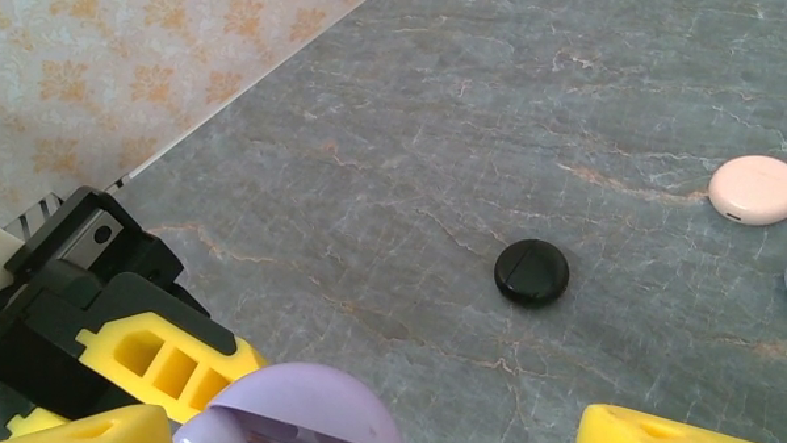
**Question:** If the gripper needs to reach the black round puck, does it go left or right from the camera's viewpoint?
A: left
B: right
**Answer:** B

**Question:** If the wrist turned the camera toward the black round puck, would it be turning left or right?
A: right
B: left
**Answer:** A

